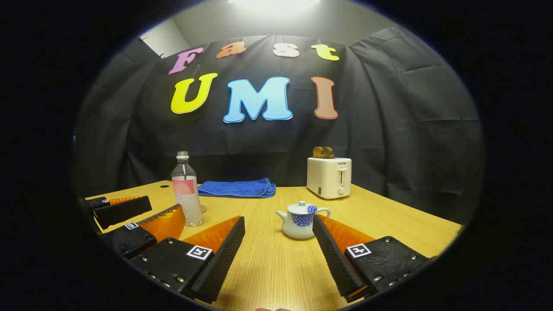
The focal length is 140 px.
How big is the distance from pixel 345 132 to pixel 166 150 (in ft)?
3.166

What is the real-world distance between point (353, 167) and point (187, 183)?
0.668 m

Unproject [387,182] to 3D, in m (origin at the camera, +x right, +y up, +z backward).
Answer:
(0.538, -0.130, -0.494)

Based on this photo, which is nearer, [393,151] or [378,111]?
[393,151]

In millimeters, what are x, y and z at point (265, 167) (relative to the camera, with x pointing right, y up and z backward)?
(-50, -43, -610)

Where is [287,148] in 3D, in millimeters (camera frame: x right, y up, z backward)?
(49, 55, -599)

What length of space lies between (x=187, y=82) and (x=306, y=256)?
3.336ft

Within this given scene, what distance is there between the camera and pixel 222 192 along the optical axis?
0.462 m

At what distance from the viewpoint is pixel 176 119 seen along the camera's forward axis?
1.926 feet

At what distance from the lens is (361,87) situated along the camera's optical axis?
568mm

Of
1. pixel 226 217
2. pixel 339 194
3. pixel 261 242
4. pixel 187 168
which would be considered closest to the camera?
pixel 261 242

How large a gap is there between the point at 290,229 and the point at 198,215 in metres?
0.198

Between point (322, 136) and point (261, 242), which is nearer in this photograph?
point (261, 242)

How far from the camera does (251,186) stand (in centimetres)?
53.9

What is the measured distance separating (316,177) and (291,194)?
123 mm

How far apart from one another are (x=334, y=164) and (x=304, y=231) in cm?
26.7

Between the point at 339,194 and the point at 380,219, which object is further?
the point at 339,194

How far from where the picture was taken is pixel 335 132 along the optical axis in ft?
1.949

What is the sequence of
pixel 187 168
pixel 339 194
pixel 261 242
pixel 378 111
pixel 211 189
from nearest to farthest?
pixel 261 242 < pixel 187 168 < pixel 339 194 < pixel 211 189 < pixel 378 111

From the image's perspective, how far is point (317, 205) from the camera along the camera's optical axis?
1.339 ft

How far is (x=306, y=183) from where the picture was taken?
0.609m

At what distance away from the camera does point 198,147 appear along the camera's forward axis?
0.606m

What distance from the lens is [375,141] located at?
1.802 ft
